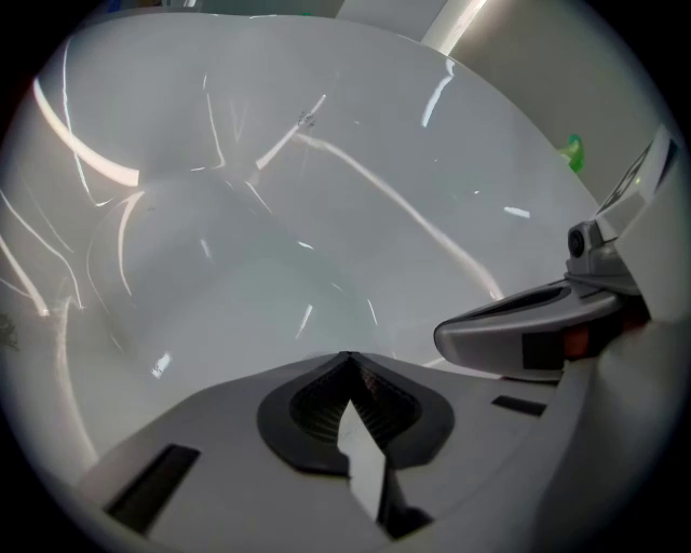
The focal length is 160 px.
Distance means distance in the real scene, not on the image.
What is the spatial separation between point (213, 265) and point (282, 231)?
148mm

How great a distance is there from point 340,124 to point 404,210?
0.589ft

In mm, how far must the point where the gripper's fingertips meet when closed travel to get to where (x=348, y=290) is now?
190

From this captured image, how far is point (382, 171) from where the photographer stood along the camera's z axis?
0.229 meters

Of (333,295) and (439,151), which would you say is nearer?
(439,151)

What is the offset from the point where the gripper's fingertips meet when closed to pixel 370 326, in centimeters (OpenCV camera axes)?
(3.7, 4.2, 17.9)

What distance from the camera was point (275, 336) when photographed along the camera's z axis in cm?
24.3

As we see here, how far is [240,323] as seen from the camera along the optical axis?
0.227m

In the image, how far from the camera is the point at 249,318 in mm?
238

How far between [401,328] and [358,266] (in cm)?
13.8

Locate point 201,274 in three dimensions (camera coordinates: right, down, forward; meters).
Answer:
(-0.251, 0.000, 0.228)

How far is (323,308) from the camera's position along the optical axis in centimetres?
28.5

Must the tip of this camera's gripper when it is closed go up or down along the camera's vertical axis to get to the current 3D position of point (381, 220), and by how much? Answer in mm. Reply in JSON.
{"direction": "up", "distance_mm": 145}

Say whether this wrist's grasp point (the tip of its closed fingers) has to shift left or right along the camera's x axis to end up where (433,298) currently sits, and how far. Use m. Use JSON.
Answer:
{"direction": "right", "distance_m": 0.137}

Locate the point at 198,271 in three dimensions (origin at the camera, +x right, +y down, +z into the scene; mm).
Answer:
(-259, -5, 227)

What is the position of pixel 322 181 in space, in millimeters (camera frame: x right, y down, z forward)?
(-44, -169, 270)

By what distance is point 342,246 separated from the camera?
0.983ft

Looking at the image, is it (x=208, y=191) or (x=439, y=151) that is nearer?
(x=439, y=151)

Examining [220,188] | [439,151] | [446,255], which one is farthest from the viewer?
[220,188]

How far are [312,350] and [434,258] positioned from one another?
251mm

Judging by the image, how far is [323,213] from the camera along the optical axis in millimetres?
293

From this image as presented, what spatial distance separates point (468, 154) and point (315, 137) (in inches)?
9.72

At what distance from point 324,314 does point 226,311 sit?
0.165 metres

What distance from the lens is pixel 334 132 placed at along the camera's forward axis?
0.731ft

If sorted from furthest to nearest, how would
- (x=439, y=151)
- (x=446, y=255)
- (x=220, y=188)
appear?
(x=220, y=188)
(x=446, y=255)
(x=439, y=151)

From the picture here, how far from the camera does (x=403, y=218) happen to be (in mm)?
250

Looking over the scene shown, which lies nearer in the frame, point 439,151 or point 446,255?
point 439,151
